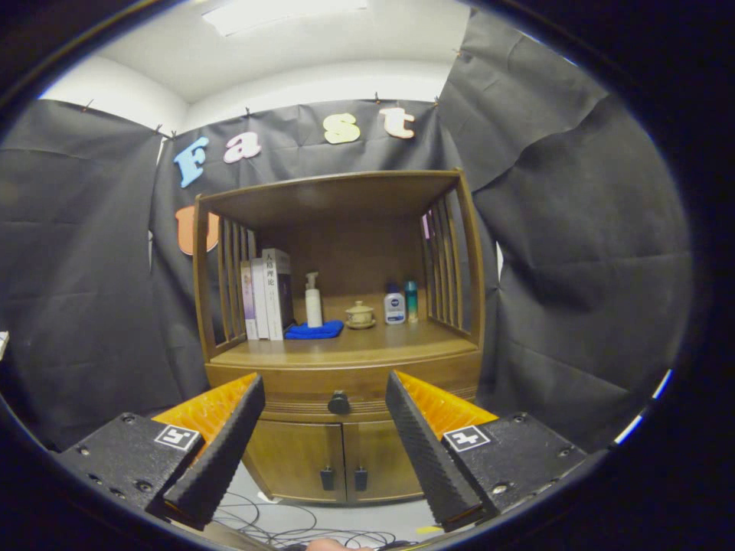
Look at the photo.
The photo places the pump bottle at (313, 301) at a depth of 70.6 cm.
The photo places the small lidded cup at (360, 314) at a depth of 68.0 cm.
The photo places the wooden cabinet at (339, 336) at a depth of 61.0 cm.
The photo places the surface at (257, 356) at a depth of 44.6 cm.
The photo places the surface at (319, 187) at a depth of 46.5 cm.
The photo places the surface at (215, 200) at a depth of 43.2 cm.
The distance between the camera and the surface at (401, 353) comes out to 45.2 cm.
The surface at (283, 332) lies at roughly 60.3 cm from the camera.
